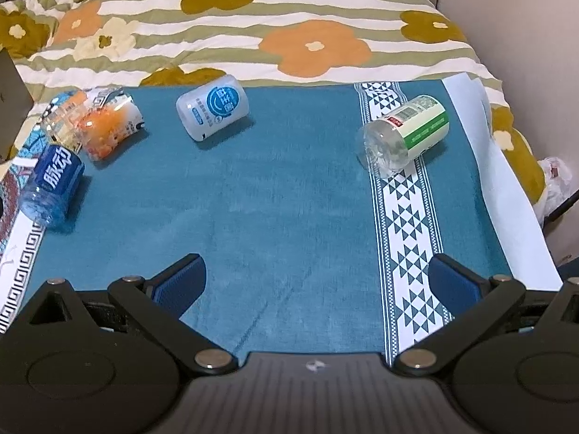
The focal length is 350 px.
the round blue logo span across (millimeters) = 37
distance from camera to the round blue logo (millimeters) = 389
measured distance the floral striped quilt near [291, 27] to the round blue logo near [221, 99] (millimeters) = 643
